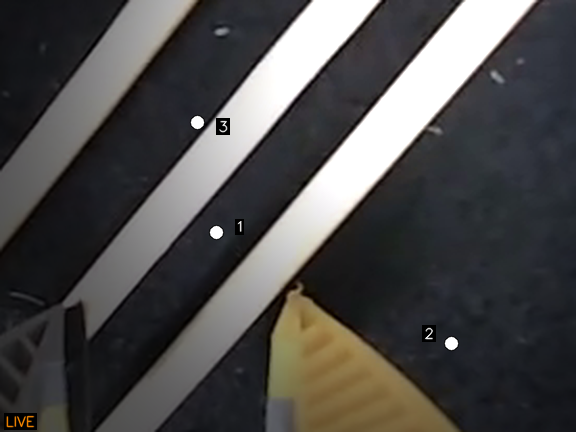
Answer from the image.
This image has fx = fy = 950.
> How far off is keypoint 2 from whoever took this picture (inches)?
Around 4.8 inches.
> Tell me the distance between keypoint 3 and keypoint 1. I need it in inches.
I get 0.6 inches.
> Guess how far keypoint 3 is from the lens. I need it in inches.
4.3 inches from the camera.
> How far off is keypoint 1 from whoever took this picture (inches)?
Somewhere near 4.5 inches.
